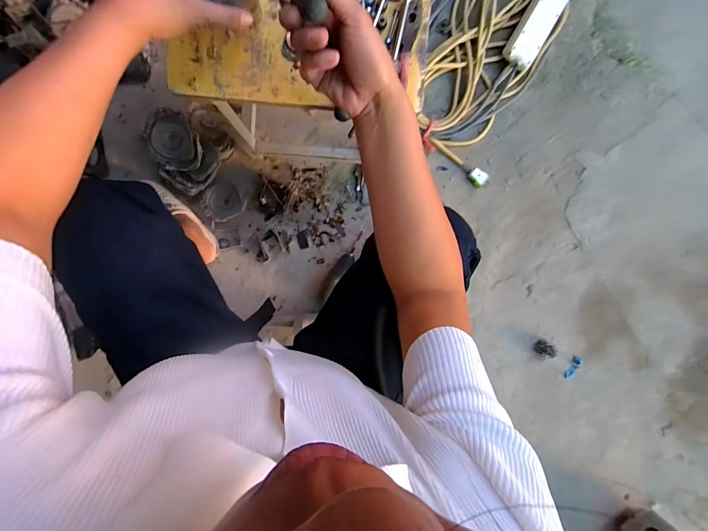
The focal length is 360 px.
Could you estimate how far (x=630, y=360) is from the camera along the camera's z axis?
0.963 metres

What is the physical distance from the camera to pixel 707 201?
3.139 ft

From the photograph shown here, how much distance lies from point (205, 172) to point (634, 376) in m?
1.211

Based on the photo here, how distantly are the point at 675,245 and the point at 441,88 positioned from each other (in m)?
0.745

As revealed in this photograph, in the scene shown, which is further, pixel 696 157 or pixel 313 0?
pixel 696 157

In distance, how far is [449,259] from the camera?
15.08 inches

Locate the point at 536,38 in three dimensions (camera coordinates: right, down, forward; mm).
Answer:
(437, -542, 865)

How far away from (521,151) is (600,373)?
24.85 inches

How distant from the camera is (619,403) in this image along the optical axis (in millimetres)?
992

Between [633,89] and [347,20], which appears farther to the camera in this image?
[633,89]

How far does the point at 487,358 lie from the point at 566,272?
31.0 centimetres

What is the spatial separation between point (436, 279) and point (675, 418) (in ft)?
3.586

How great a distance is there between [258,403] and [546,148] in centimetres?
95.6

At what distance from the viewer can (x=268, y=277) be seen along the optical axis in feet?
3.036

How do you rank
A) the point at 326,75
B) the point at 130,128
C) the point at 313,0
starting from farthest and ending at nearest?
the point at 130,128
the point at 326,75
the point at 313,0

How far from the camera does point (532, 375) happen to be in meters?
0.977

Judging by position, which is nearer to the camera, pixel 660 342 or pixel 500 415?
pixel 500 415

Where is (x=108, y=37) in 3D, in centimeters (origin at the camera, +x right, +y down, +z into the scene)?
(-21.6, -20.1, 31.8)

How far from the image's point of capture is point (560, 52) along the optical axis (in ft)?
2.947

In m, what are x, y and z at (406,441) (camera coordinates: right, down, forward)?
(0.039, 0.130, 0.267)

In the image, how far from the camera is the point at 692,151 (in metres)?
0.986

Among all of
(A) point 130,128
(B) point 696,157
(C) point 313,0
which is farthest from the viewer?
(B) point 696,157

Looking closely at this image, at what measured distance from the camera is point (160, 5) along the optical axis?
0.339 m
